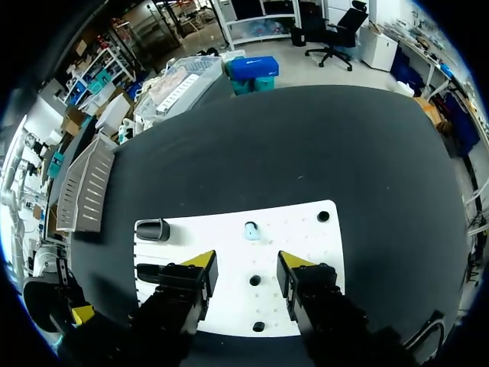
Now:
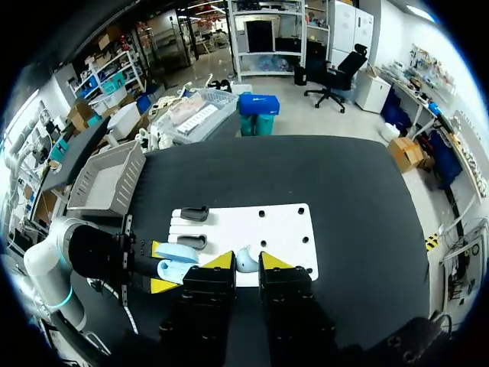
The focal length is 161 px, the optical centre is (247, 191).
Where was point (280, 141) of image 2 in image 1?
[278, 96]
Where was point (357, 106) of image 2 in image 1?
[365, 64]
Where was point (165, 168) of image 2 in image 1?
[130, 163]
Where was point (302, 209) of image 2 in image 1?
[325, 214]
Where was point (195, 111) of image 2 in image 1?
[176, 85]
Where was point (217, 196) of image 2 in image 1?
[185, 197]
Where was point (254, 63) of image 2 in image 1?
[246, 30]
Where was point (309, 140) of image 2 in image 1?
[321, 91]
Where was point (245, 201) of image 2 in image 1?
[226, 201]
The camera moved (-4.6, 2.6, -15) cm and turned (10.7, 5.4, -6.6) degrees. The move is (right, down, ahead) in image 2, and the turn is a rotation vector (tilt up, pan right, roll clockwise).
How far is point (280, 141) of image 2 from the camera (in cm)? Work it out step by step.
Same point in image 1: (278, 96)
Lens distortion: too large to triangulate
Depth by eye ≈ 43.9 cm
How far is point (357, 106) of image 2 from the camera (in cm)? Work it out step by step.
Same point in image 1: (365, 64)
Lens distortion: too large to triangulate
Depth by eye ≈ 190.7 cm
